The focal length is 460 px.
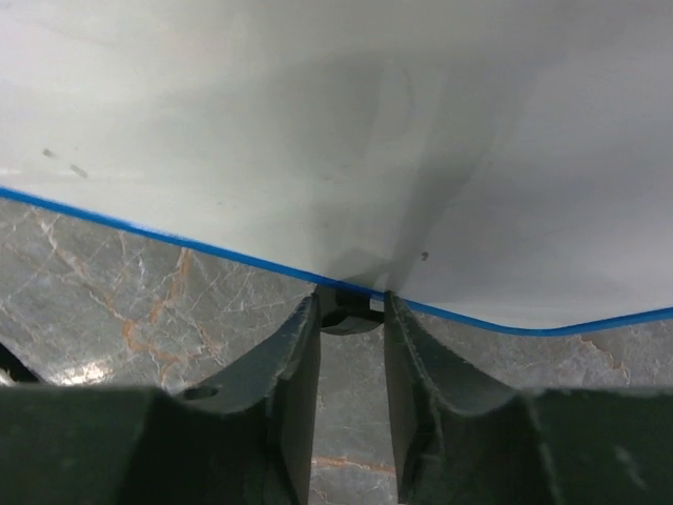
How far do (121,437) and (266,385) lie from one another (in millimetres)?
44

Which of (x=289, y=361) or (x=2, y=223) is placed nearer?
(x=289, y=361)

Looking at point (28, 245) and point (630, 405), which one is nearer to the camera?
point (630, 405)

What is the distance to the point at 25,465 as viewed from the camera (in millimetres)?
31

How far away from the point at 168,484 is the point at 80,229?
0.136m

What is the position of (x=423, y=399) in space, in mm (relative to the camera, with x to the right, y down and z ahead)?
(13, 22, 68)

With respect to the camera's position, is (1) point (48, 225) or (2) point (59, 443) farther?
(1) point (48, 225)

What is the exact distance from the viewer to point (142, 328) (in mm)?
174

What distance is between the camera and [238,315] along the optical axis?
176 millimetres

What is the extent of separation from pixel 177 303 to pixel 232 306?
2.0 cm

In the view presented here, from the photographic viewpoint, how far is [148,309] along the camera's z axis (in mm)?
170

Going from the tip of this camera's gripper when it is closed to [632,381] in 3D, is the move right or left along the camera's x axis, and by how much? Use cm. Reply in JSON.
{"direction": "right", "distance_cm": 14.7}

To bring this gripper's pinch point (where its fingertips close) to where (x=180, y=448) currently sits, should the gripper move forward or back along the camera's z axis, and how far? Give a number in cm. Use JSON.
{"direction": "back", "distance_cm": 10.8}

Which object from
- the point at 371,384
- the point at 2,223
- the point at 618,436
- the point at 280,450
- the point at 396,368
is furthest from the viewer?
the point at 371,384

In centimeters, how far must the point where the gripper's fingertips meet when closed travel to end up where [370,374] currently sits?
6.3

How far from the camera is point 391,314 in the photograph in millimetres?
119

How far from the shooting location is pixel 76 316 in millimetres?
168

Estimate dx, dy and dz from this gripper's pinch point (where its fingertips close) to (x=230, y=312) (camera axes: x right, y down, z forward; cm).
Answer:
(-4.5, 0.6, 2.6)

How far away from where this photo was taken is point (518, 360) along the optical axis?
0.208 meters

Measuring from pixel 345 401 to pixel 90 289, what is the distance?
0.114 metres

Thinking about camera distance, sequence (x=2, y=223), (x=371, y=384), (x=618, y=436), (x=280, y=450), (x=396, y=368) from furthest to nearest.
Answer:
(x=371, y=384), (x=2, y=223), (x=396, y=368), (x=280, y=450), (x=618, y=436)

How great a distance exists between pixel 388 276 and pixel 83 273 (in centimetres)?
10.5

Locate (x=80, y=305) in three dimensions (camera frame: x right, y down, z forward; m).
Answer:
(-0.091, 0.019, 0.166)

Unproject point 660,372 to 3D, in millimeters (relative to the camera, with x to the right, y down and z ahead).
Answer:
(168, 62, 226)

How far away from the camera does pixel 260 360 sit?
0.090 m

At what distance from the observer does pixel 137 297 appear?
6.58 inches

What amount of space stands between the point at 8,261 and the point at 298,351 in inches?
4.71
